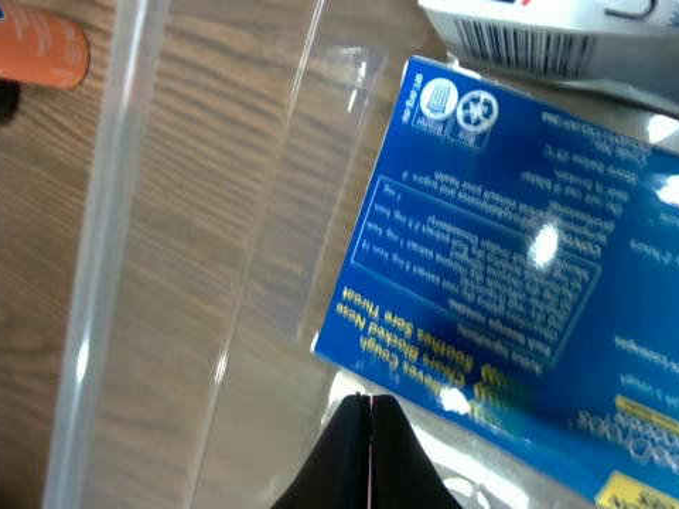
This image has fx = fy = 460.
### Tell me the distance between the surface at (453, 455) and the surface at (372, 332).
Around 55 mm.

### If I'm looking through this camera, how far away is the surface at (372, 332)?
Close to 118 mm.

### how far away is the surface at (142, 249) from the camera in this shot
Depth: 198 mm.

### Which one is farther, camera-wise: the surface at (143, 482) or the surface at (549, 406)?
The surface at (143, 482) is farther.

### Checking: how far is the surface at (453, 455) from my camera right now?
Approximately 140 mm.

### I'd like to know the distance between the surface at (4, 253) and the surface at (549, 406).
Close to 258 mm.

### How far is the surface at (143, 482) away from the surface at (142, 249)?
roughly 114 mm

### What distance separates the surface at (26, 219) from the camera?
Its depth is about 227 mm.

